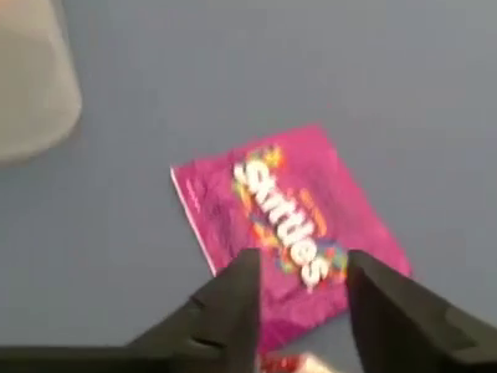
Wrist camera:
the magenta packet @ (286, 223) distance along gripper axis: 2.2 inches
